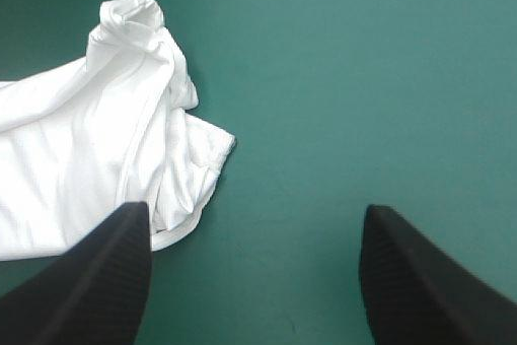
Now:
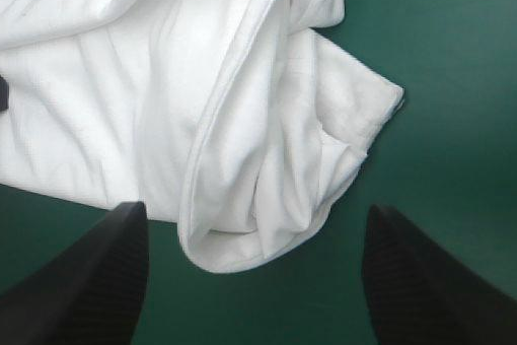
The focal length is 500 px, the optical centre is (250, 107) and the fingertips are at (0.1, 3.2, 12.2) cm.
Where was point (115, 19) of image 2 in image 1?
[49, 113]
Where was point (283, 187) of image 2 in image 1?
[175, 190]
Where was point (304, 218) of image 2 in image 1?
[189, 208]
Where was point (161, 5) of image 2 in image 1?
[83, 102]
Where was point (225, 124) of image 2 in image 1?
[141, 153]
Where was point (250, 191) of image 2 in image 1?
[156, 194]
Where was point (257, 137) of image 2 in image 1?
[160, 160]
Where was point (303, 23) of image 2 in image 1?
[177, 104]
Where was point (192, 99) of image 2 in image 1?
[114, 148]
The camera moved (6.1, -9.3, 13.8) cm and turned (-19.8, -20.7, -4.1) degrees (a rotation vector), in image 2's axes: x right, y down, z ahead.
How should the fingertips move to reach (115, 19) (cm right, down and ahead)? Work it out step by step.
Match in image 1: (49, 113)
Lens distortion: small
With the camera's turn undone = (49, 113) rotated by (19.8, 20.7, 4.1) degrees = (242, -70)
Disparity in x = 242 - 115 = 127 px
Pixels from centre = 242 - 250 = -8 px
Depth = (focal length * move right - pixels from centre * move ahead) / disparity = (500 * 6.1 - (-8) * 13.8) / 127 = (3050 - (-110.4)) / 127 = 3160.4 / 127 = 24.9 cm
Right of the camera = (x - centre x) * depth / focal length = (115 - 250) * 24.9 / 500 = -6.7 cm
Down from the camera = (y - centre y) * depth / focal length = (19 - 107) * 24.9 / 500 = -4.4 cm
Offset = (right, down, depth) - fingertips = (-6.7, -4.4, 24.9) - (0.1, 3.2, 12.2) = (-6.8, -7.6, 12.7) cm
Between the fingers? no
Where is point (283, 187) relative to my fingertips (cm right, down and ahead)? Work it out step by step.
Match in image 1: (175, 190)
Lens distortion: small
With the camera's turn undone = (175, 190) rotated by (19.8, 20.7, 4.1) degrees = (360, 15)
Disparity in y = 15 - 187 = -172 px
Pixels from centre = 15 - 107 = -92 px
Depth = (focal length * move down - pixels from centre * move ahead) / disparity = (500 * (-9.3) - (-92) * 13.8) / (-172) = (-4650 - (-1269.6)) / (-172) = -3380.4 / (-172) = 19.7 cm
Right of the camera = (x - centre x) * depth / focal length = (283 - 250) * 19.7 / 500 = 1.3 cm
Down from the camera = (y - centre y) * depth / focal length = (187 - 107) * 19.7 / 500 = 3.2 cm
Offset = (right, down, depth) - fingertips = (1.3, 3.2, 19.7) - (0.1, 3.2, 12.2) = (1.2, 0.0, 7.5) cm
Between the fingers? no
